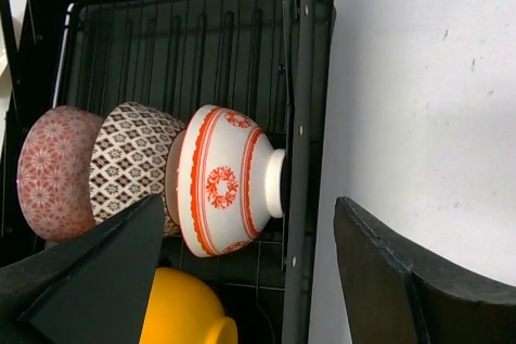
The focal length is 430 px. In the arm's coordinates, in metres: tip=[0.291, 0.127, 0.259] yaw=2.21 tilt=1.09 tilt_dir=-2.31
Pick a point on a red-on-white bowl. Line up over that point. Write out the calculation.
Red-on-white bowl: at (229, 165)
Spot straight below the gripper: (358, 221)
Offset right in the image ≈ -0.059 m
Offset up in the image ≈ 0.034 m
Image right, in the arm's axes = (cos(yaw), sin(yaw)) = (cos(2.21), sin(2.21)) = (-0.597, 0.803)
Image up, in the arm's axes = (-sin(yaw), cos(yaw)) = (-0.803, -0.597)
Move = offset right × image right + offset up × image up = -0.059 × (-0.597, 0.803) + 0.034 × (-0.803, -0.597) = (0.008, -0.068) m
New position = tip + move = (0.291, 0.127) + (0.008, -0.068) = (0.299, 0.059) m
Distance to move = √(0.008² + (-0.068)²) = 0.068 m
Lined up before the move (within 0.02 m)? 0.068 ≥ 0.02, so no
